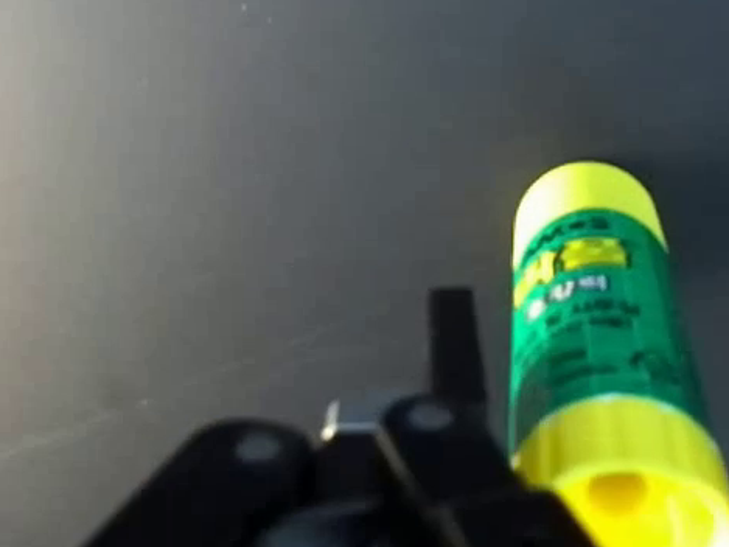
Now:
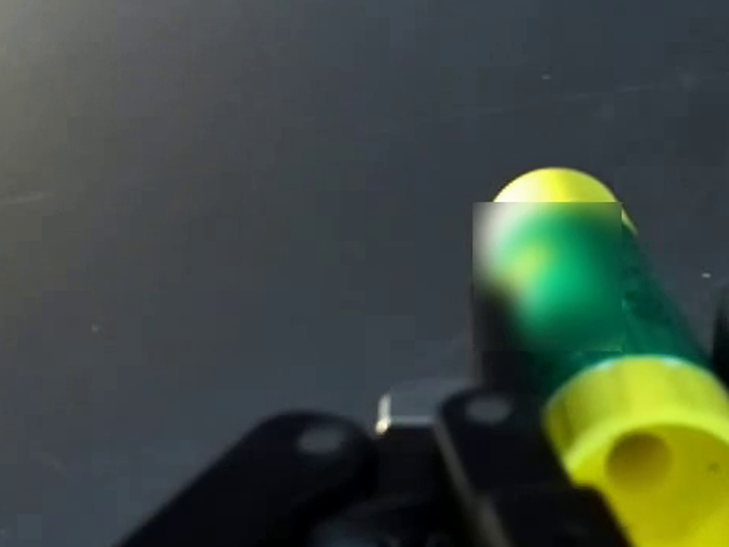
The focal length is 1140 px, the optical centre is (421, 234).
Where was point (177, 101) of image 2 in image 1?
hidden
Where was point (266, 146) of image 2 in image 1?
hidden
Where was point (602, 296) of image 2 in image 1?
moved
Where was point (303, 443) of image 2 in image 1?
on the gripper
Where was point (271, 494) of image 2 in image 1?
on the gripper
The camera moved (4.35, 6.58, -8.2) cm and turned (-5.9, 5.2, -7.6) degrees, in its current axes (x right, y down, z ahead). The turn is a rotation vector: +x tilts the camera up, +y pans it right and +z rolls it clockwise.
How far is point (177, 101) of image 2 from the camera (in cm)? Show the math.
Same point in image 1: hidden, so can't triangulate
Depth ~ 36.2 cm
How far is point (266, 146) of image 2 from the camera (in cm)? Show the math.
Same point in image 1: hidden, so can't triangulate
Depth ~ 36.7 cm
